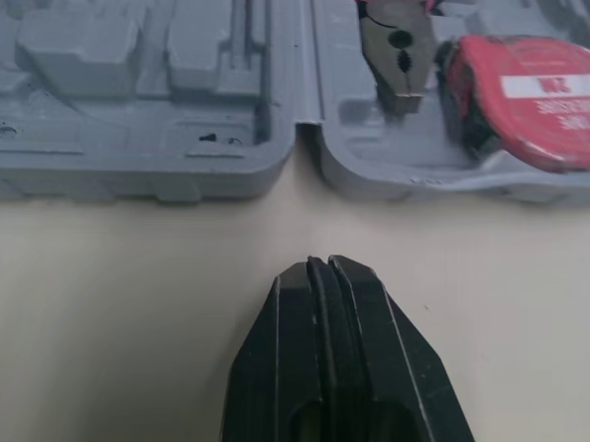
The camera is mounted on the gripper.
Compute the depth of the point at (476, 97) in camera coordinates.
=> The range from the camera to the point at (476, 97) is 112 millimeters.
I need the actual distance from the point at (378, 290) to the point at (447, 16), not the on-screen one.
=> As the crow flies, the point at (378, 290) to the point at (447, 16) is 123 millimeters.
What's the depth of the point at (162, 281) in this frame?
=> The point at (162, 281) is at a depth of 109 millimeters.
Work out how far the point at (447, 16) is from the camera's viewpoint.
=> From where the picture was taken, the point at (447, 16) is about 146 millimeters away.
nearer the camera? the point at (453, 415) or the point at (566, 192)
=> Between the point at (453, 415) and the point at (566, 192), the lens is nearest to the point at (453, 415).
